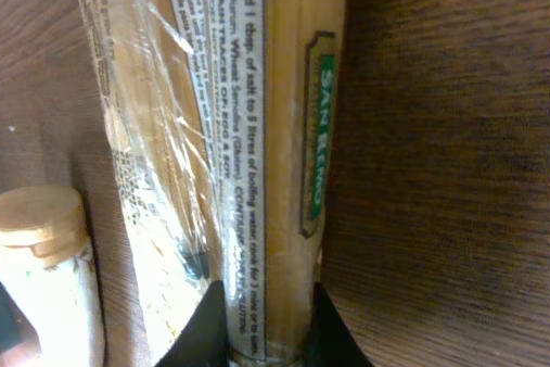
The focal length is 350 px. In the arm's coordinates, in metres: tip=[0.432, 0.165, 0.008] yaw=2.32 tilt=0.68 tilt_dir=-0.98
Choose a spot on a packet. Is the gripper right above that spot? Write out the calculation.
Packet: pixel (247, 118)
Going straight down, the gripper lands at: (305, 267)
Offset right in the image ≈ 0.012 m, ignoring height (the point only appears left of the landing spot because of the viewpoint)
Offset up in the image ≈ 0.053 m
Image right, in the arm's axes = (cos(yaw), sin(yaw)) = (cos(2.32), sin(2.32)) = (-0.681, 0.732)
Image up, in the arm's axes = (-sin(yaw), cos(yaw)) = (-0.732, -0.681)
Move = offset right · image right + offset up · image up = 0.012 · (-0.681, 0.732) + 0.053 · (-0.732, -0.681) = (-0.047, -0.027) m
New position = tip + move = (0.432, 0.165) + (-0.047, -0.027) = (0.385, 0.138) m
Distance to move = √((-0.047)² + (-0.027)²) = 0.054 m
Lined up (within 0.02 m)? 0.054 ≥ 0.02, so no
